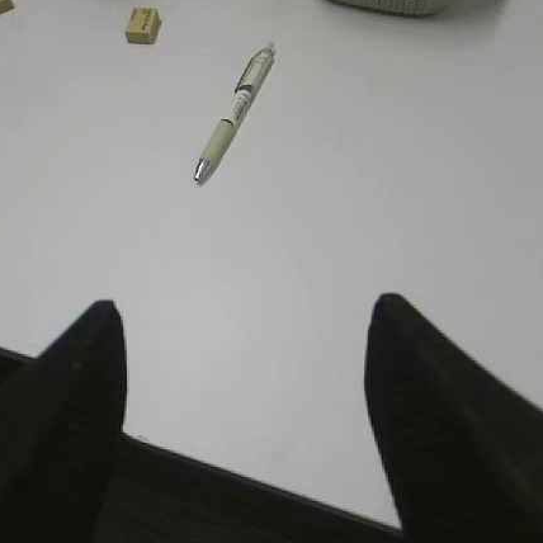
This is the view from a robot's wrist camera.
**Question:** Which direction should the pen at (260, 64) be nudged, right or left, to bring it sideways toward the eraser at (145, 22) in the picture?
**Answer:** Left

**Question:** To stack the eraser at (145, 22) on top of the pen at (260, 64), which way across the picture must the eraser at (145, 22) be moved, right or left?
**Answer:** Right

